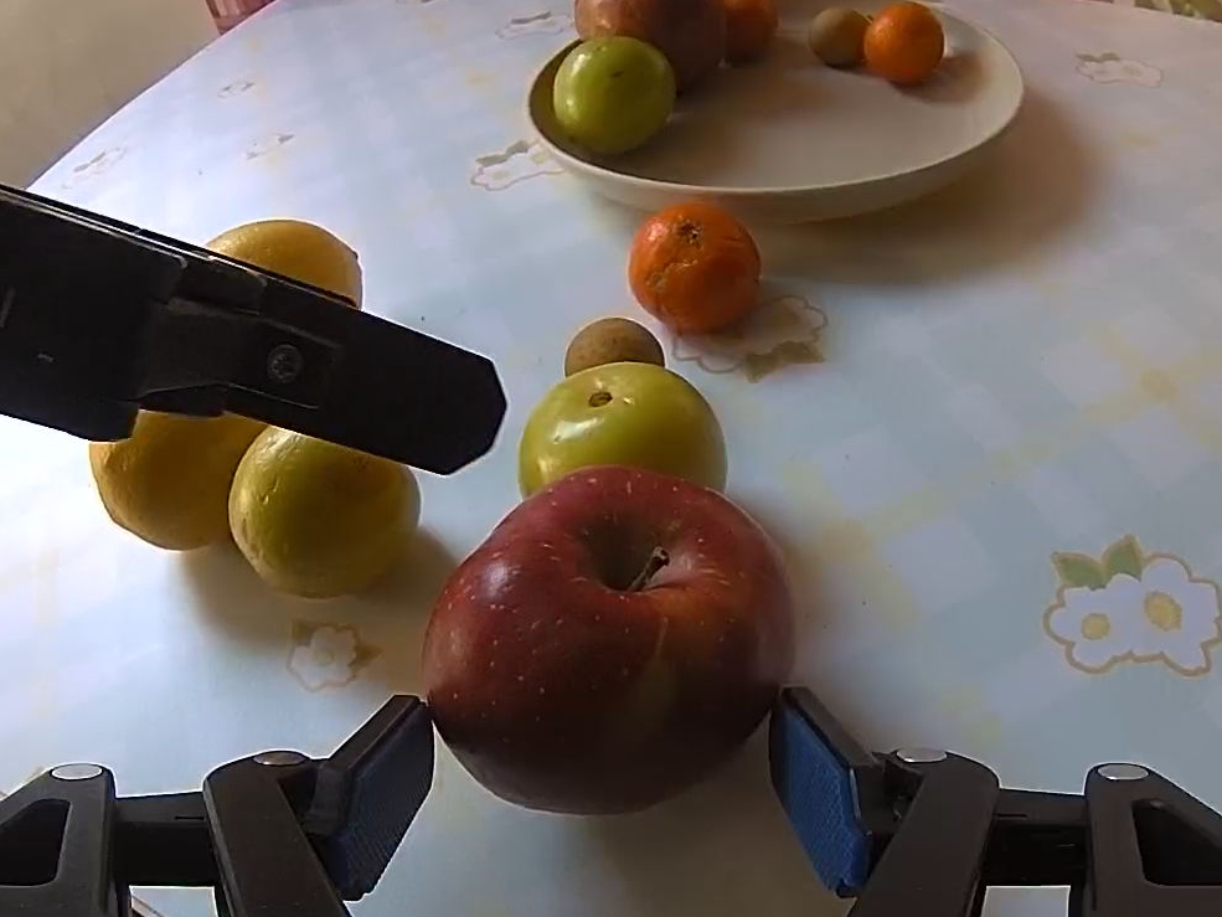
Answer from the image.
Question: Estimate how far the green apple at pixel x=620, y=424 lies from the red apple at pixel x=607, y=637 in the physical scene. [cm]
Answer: Around 7.9 cm.

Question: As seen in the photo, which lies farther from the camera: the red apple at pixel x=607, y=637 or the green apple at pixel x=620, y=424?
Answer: The green apple.

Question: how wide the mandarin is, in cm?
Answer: Around 3.8 cm.

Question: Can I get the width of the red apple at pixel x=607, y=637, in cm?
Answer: Around 5.9 cm.

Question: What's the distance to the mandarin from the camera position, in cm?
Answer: Around 25.4 cm.

